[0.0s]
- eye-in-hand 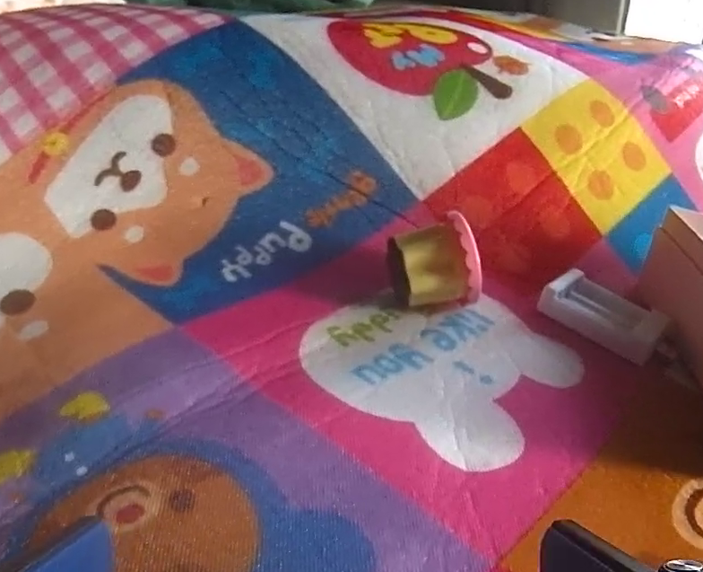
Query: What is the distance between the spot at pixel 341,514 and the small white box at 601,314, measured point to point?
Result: 233 mm
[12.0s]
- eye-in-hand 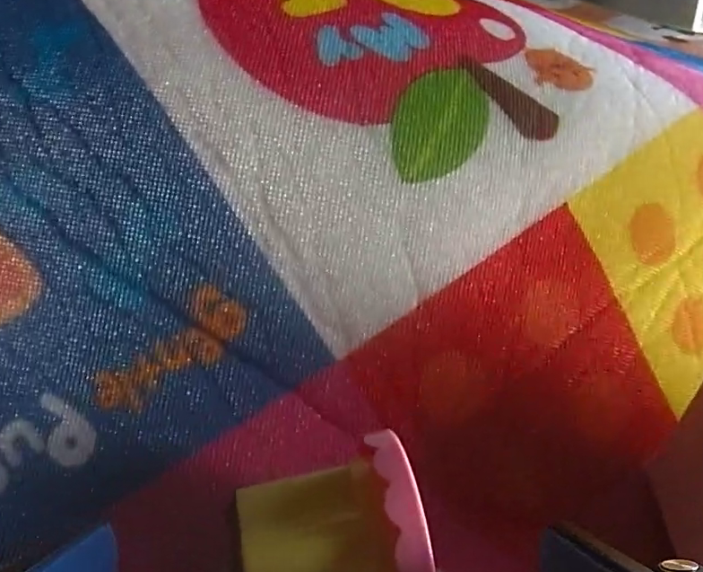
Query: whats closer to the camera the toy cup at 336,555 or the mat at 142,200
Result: The toy cup
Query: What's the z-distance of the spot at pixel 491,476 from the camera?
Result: 206 mm
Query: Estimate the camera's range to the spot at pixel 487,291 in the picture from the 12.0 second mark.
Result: 214 mm
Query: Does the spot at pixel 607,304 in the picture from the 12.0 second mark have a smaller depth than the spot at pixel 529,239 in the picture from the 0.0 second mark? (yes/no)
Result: Yes
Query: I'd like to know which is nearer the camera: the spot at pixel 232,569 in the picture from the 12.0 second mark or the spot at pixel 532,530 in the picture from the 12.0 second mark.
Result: The spot at pixel 232,569 in the picture from the 12.0 second mark
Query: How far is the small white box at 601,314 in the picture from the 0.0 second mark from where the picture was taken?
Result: 397 mm
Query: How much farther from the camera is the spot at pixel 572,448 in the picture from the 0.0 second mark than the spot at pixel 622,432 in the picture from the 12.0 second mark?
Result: 78 mm
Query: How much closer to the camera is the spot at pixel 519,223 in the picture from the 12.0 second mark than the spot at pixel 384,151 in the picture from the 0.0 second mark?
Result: 227 mm
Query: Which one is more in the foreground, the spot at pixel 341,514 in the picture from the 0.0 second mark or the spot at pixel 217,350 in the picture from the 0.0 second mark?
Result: The spot at pixel 341,514 in the picture from the 0.0 second mark
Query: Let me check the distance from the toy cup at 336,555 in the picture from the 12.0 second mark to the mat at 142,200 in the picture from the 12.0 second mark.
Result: 127 mm
